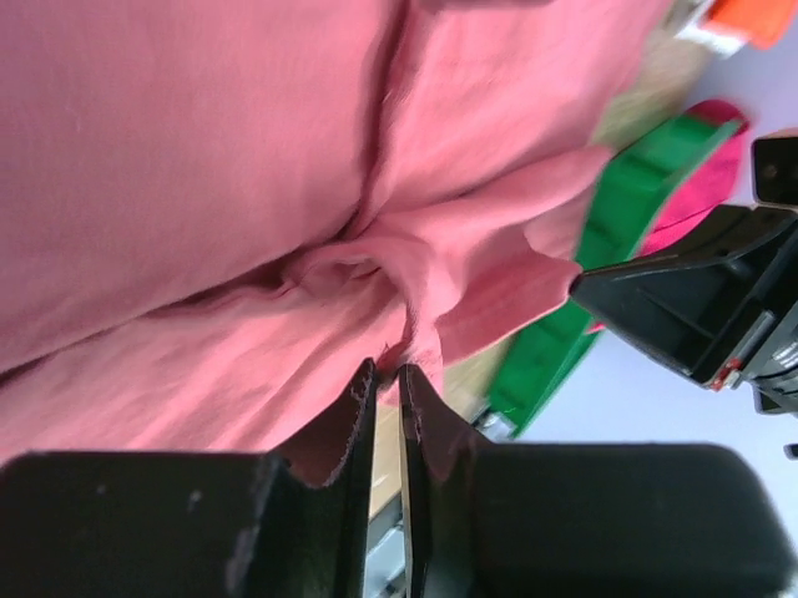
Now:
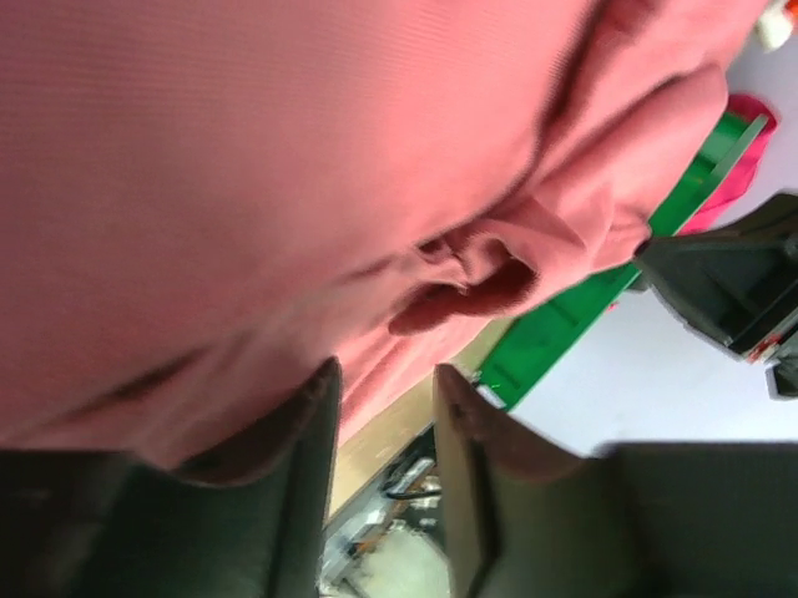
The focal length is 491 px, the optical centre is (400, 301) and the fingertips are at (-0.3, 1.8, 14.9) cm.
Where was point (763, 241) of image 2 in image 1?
[702, 260]
